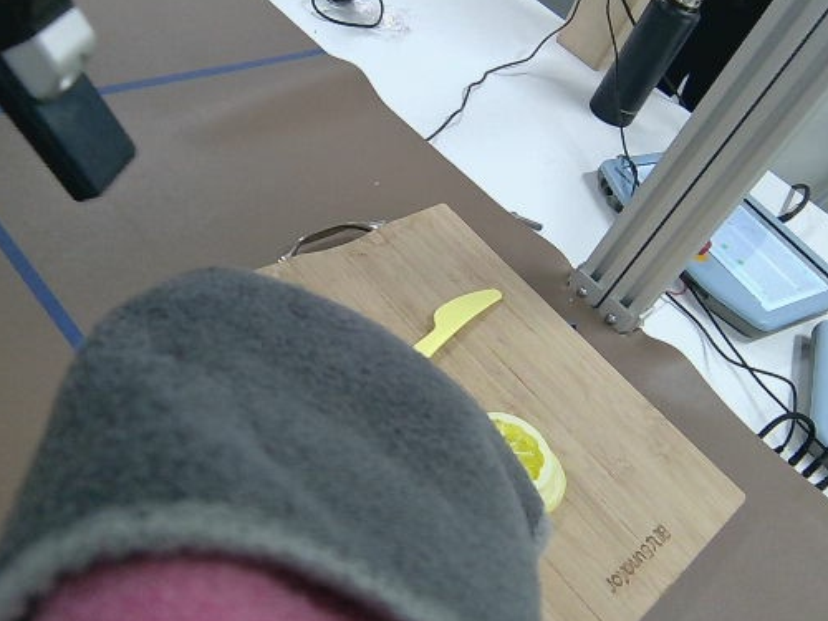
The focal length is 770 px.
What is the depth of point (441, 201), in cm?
69.0
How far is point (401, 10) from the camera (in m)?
1.167
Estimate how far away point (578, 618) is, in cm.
43.6
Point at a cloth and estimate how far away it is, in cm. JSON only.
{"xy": [239, 416], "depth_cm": 12.1}
